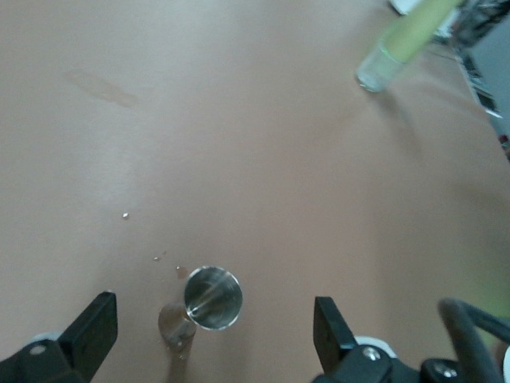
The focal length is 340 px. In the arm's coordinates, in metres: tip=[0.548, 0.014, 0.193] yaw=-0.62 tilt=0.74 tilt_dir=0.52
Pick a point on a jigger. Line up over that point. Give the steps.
Jigger: pixel (204, 305)
Spot straight below the gripper: (154, 357)
Error right in the picture: about 0.019 m
Error up in the picture: about 0.026 m
Picture right, in the arm's axes = (cos(yaw), sin(yaw)) = (cos(-0.62), sin(-0.62)) = (0.814, -0.581)
Picture up, in the arm's axes = (-sin(yaw), cos(yaw)) = (0.581, 0.814)
Move = error right * picture right + error up * picture up = 0.019 * (0.814, -0.581) + 0.026 * (0.581, 0.814) = (0.031, 0.010) m
Target = tip + move = (0.548, 0.014) + (0.031, 0.010) = (0.579, 0.024) m
Distance to move = sqrt(0.031^2 + 0.010^2) = 0.033 m
Lined up before moving (within 0.02 m)? 0.033 >= 0.02, so no
